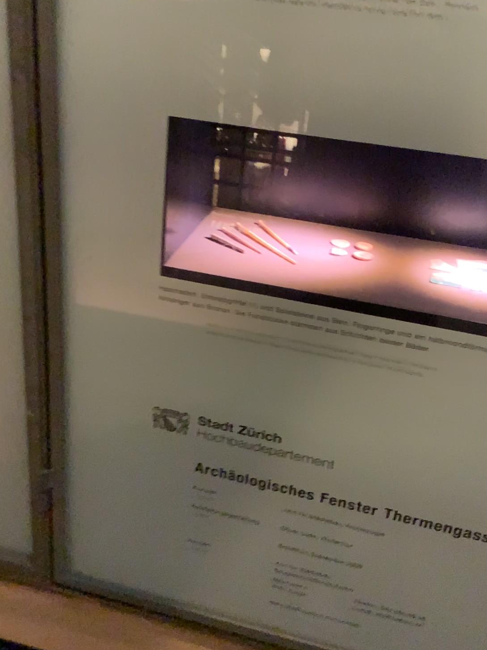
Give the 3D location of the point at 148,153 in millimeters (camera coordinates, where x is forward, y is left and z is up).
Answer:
(618, 84, 151)

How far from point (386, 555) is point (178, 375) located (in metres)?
0.29

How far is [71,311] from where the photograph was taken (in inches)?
28.0

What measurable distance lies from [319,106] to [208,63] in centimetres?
10

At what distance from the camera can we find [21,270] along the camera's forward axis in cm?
71

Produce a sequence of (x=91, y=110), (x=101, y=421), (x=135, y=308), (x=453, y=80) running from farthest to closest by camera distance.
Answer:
(x=101, y=421)
(x=135, y=308)
(x=91, y=110)
(x=453, y=80)

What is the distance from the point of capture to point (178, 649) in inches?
36.4

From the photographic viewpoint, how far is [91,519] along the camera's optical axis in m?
0.84

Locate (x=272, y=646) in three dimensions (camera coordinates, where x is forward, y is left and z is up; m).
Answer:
(0.89, -0.03, -0.39)

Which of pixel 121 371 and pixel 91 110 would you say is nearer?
pixel 91 110

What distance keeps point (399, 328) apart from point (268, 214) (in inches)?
11.1

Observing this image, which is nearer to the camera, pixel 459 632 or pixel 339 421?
pixel 339 421

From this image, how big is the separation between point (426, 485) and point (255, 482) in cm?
17

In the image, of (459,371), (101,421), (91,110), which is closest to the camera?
(91,110)

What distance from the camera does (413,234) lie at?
841 millimetres

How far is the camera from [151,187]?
0.63 m

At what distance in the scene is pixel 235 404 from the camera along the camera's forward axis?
28.6 inches

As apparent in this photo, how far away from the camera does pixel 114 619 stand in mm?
922

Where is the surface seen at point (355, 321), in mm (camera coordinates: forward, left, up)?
(664, -104, 4)

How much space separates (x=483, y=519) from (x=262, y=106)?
0.45m

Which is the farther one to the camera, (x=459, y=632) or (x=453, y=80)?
(x=459, y=632)

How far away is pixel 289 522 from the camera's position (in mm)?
780

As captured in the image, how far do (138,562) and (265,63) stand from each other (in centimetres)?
59
